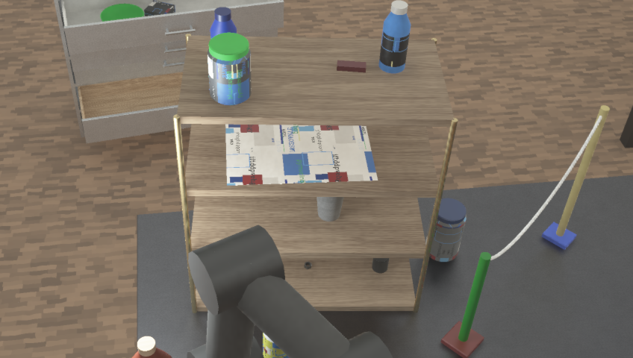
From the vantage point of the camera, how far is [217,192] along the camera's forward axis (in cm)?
157.5

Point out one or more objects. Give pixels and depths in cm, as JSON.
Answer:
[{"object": "cylinder", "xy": [380, 265], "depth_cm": 188.7}, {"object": "block", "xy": [351, 66], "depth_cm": 156.2}]

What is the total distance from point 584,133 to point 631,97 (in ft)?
1.255

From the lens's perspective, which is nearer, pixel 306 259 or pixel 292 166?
pixel 292 166

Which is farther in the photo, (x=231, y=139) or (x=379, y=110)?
(x=231, y=139)

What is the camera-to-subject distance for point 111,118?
2.955 meters

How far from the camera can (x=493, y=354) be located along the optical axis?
5.816ft

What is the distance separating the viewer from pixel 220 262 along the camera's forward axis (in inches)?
48.31

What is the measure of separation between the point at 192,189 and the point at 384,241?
43.4 cm

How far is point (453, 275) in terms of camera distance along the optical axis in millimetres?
1934

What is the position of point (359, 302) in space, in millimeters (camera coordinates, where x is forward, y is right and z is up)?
(1841, 97, -279)

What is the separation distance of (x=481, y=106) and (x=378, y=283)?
1794 millimetres

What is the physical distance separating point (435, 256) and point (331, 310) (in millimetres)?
298

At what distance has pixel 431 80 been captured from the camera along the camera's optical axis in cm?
155.8

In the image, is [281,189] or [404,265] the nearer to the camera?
[281,189]

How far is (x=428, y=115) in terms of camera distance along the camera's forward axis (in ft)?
4.848

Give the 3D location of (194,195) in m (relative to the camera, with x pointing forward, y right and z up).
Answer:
(1.577, -0.236, -0.031)

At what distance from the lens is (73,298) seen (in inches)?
104.07
